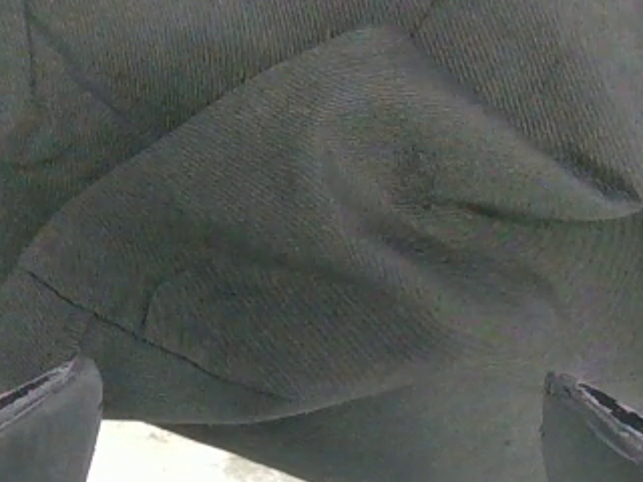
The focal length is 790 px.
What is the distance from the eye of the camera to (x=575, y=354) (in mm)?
252

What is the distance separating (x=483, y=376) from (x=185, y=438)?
9.3 centimetres

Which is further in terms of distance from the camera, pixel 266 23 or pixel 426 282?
pixel 426 282

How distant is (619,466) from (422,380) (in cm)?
13.6

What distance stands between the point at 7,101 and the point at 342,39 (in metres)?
0.086

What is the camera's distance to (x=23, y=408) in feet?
0.385

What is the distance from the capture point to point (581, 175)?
230mm

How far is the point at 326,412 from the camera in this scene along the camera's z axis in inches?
9.11

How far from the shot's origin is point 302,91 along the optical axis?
0.210 metres

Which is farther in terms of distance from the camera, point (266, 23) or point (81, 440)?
point (266, 23)

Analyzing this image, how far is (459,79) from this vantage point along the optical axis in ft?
0.726

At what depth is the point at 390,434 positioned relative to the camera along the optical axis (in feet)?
0.787

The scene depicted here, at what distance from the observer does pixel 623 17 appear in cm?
23.3

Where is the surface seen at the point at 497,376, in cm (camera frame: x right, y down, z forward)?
(5.6, 4.3, 24.6)

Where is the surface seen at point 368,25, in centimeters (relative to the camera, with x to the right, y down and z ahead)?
(1.3, -5.8, 21.4)

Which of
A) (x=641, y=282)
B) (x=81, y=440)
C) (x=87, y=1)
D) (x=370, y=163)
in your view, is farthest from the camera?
(x=641, y=282)

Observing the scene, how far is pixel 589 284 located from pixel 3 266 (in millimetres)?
173

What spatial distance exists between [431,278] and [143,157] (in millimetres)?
88

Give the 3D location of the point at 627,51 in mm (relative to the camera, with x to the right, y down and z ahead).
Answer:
(91, -56, 234)

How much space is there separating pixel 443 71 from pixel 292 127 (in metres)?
0.045

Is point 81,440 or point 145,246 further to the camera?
point 145,246

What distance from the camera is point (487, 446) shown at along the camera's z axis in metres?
0.251

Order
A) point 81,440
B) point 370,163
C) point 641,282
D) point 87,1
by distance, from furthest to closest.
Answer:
1. point 641,282
2. point 370,163
3. point 87,1
4. point 81,440
